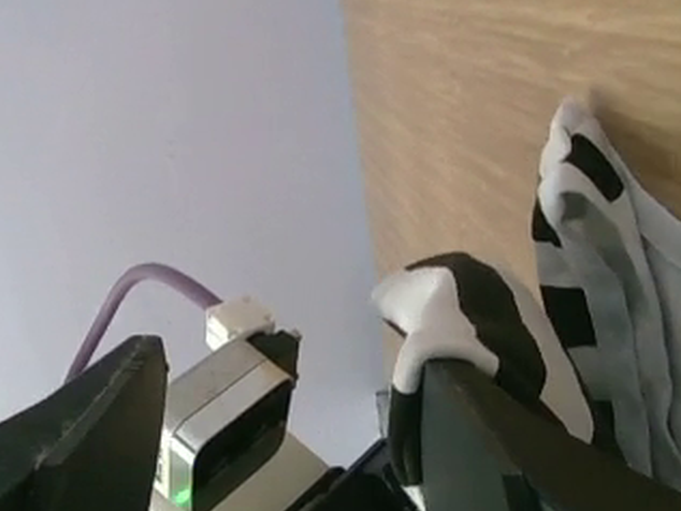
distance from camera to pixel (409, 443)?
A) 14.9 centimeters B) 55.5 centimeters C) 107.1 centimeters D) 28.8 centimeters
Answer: A)
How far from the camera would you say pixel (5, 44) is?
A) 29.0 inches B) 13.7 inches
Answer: A)
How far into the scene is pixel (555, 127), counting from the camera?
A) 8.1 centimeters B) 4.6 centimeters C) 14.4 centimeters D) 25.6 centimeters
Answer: D)
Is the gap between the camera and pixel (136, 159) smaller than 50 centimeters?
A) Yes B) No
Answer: B)
